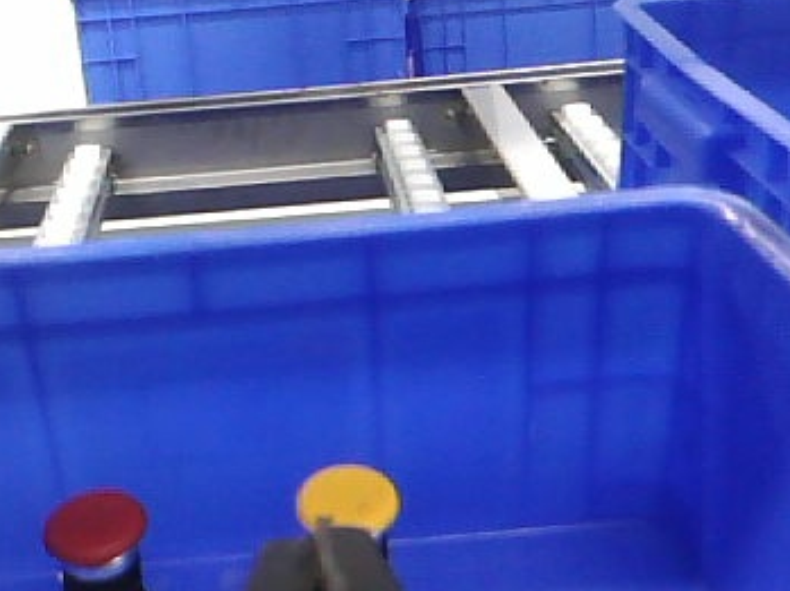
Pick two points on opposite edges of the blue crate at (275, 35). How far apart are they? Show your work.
True size ≈ 38.7 cm
Edge pixels: (81, 50), (404, 24)
Size in the image = √((404 - 81)² + (50 - 24)²) = 324 px
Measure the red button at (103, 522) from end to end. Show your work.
True size ≈ 3.7 cm
Edge pixels: (48, 551), (141, 504)
Size in the image = √((141 - 48)² + (551 - 504)²) = 104 px
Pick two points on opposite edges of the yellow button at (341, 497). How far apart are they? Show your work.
True size ≈ 3.7 cm
Edge pixels: (300, 493), (399, 503)
Size in the image = √((399 - 300)² + (503 - 493)²) = 100 px
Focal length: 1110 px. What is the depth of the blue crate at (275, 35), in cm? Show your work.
Depth = focal length · true size / size in the image = 1110 · 38.7 / 324 = 132.6 cm
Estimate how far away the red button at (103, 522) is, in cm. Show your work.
Depth = focal length · true size / size in the image = 1110 · 3.7 / 104 = 39.5 cm
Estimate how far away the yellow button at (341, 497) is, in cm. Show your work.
Depth = focal length · true size / size in the image = 1110 · 3.7 / 100 = 41.1 cm
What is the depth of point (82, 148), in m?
1.021
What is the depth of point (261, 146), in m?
1.040
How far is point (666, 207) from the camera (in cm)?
42.3
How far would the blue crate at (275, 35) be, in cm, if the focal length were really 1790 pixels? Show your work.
Depth = focal length · true size / size in the image = 1790 · 38.7 / 324 = 213.8 cm
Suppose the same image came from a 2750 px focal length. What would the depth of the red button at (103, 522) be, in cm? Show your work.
Depth = focal length · true size / size in the image = 2750 · 3.7 / 104 = 97.8 cm
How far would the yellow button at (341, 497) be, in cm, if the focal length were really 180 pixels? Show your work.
Depth = focal length · true size / size in the image = 180 · 3.7 / 100 = 6.7 cm
